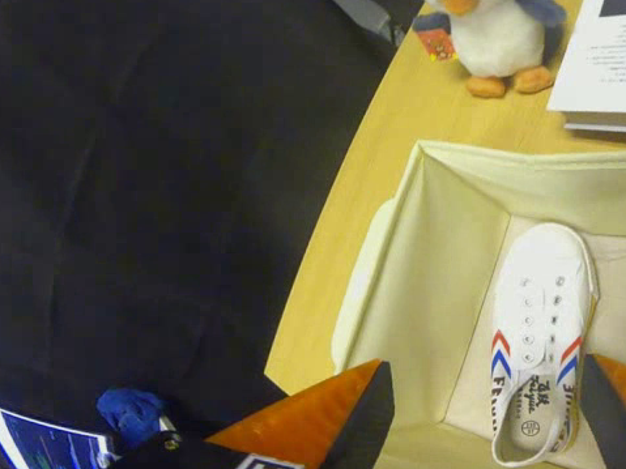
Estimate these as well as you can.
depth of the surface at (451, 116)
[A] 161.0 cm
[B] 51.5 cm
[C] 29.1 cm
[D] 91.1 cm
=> B
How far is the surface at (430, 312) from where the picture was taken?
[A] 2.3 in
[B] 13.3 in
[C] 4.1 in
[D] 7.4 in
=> B
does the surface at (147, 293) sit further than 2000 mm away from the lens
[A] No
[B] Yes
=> A
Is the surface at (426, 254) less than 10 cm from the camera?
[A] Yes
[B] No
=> B
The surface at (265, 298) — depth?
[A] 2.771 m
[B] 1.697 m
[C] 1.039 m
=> C
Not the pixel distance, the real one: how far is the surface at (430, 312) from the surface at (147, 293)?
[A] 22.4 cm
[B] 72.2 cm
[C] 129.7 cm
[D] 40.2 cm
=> B
